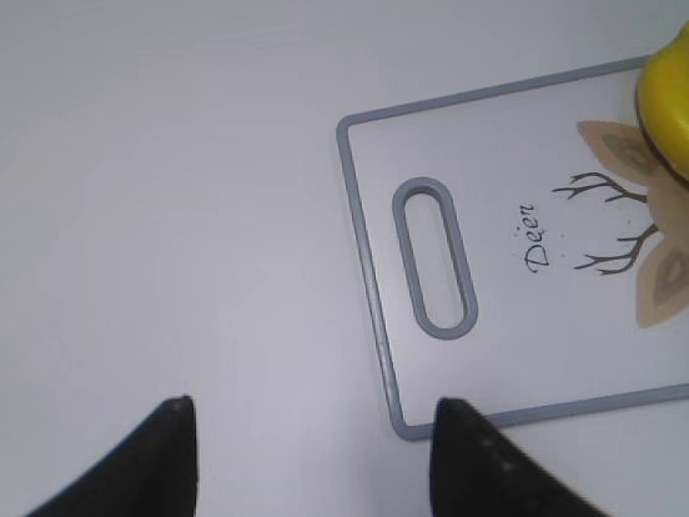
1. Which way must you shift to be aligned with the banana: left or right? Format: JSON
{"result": "right"}
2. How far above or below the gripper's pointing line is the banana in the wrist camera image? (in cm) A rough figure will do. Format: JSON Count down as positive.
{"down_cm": -6}
